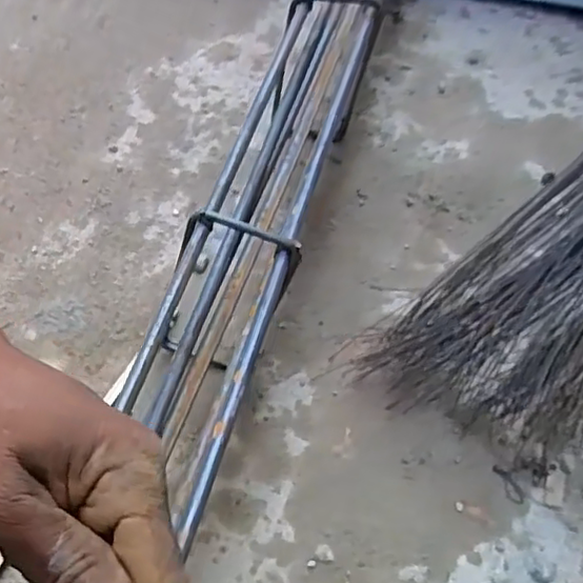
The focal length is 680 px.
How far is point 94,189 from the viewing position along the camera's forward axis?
0.642 metres

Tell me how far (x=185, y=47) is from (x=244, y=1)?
0.413 feet

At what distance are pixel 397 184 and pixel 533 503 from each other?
1.021ft

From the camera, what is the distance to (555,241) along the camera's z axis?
0.479 meters

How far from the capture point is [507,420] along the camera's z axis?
0.510 meters

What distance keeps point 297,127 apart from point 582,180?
0.208 m

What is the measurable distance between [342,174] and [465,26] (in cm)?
27.4

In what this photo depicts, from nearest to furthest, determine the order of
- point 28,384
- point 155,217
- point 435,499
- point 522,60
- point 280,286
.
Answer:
1. point 28,384
2. point 280,286
3. point 435,499
4. point 155,217
5. point 522,60

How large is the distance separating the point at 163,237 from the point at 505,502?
344 millimetres

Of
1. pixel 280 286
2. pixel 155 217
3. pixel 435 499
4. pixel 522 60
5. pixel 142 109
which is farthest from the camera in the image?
pixel 522 60

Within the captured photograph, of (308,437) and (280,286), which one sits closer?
(280,286)

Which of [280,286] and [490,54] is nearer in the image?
[280,286]

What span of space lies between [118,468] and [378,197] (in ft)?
1.648

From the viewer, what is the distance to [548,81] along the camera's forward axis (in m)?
0.786

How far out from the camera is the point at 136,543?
18.6 cm

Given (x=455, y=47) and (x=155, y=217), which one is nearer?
(x=155, y=217)

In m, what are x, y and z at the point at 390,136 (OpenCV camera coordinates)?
(0.086, -0.144, 0.712)

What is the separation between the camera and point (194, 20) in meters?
0.842

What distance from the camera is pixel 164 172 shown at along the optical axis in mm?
664

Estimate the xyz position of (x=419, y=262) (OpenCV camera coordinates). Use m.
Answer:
(0.101, -0.021, 0.619)

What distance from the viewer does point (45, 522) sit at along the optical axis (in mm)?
179

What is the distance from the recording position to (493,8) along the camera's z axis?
2.807 ft

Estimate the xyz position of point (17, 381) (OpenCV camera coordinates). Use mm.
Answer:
(-84, 27, 196)
